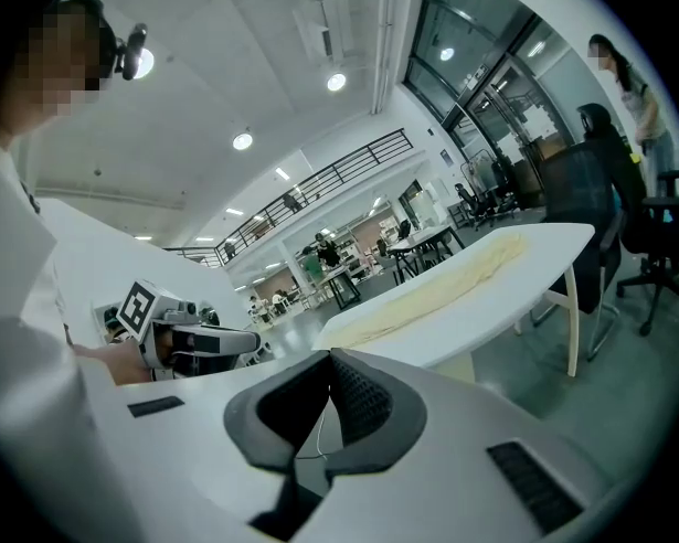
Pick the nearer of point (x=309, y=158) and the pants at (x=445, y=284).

The nearer one is the pants at (x=445, y=284).

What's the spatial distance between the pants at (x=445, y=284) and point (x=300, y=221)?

About 486.0 cm.

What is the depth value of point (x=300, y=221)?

Somewhere near 491.0 cm.

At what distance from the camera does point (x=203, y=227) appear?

Looks like 622.3 cm.

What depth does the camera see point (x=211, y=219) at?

I'd say 598.6 cm.

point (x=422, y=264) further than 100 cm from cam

yes

